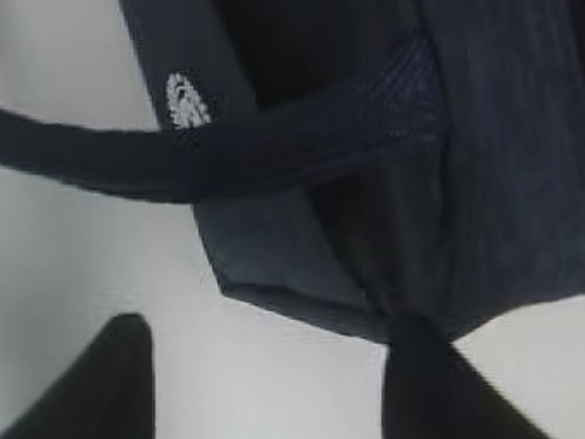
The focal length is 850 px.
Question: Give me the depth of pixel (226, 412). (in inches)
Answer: Around 14.2 inches.

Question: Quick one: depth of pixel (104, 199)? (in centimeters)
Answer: 34.2 centimeters, roughly.

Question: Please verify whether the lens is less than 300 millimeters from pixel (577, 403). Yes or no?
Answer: No.

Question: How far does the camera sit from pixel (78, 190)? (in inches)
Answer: I'd say 13.3 inches.

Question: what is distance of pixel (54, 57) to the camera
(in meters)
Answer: It's 0.335 meters away.

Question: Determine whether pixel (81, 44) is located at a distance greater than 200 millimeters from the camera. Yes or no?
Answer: Yes.

